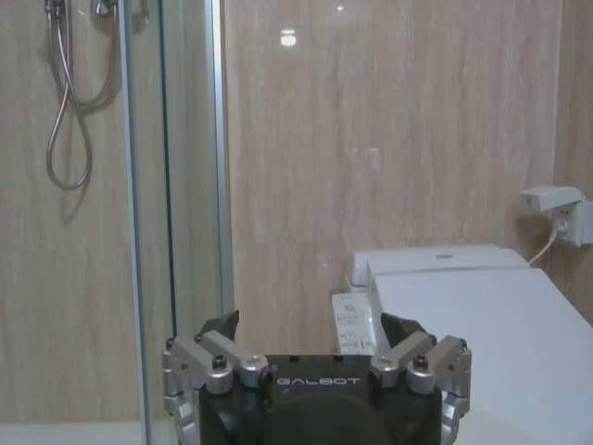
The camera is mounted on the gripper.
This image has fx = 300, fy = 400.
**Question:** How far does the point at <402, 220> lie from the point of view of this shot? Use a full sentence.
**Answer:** In camera coordinates, the point at <402, 220> has a depth of 97.6 cm.

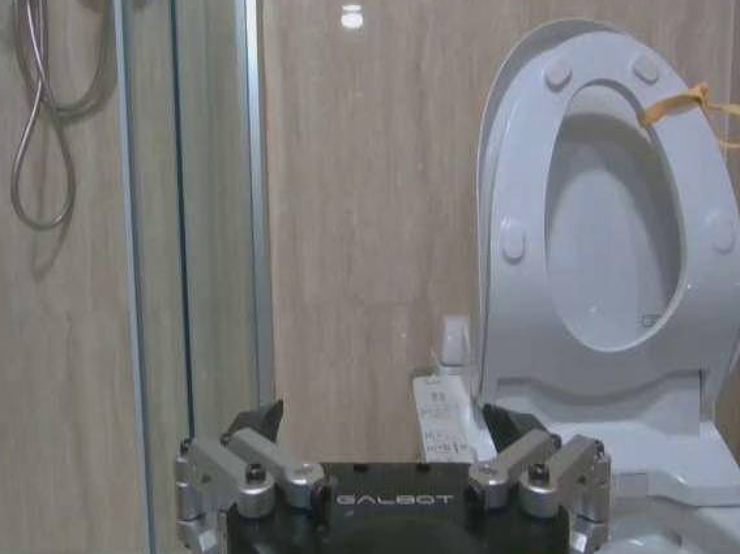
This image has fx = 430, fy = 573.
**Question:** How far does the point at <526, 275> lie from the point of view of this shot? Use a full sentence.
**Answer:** In camera coordinates, the point at <526, 275> has a depth of 60.4 cm.

